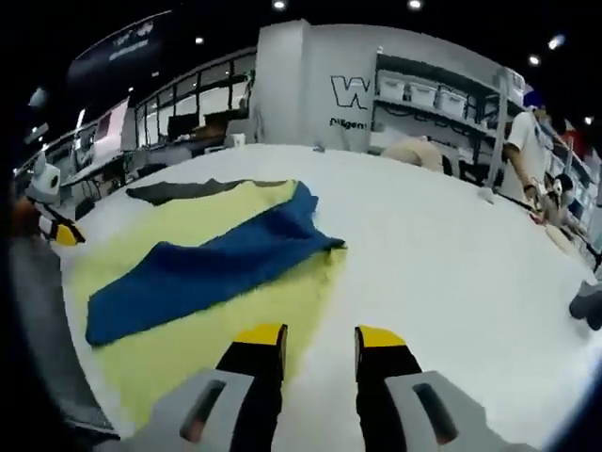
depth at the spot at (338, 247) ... 24.3 cm.
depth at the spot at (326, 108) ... 238.5 cm.
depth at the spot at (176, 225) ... 26.8 cm.
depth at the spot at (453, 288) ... 19.0 cm.
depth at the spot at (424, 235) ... 29.2 cm.
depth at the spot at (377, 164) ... 76.8 cm.
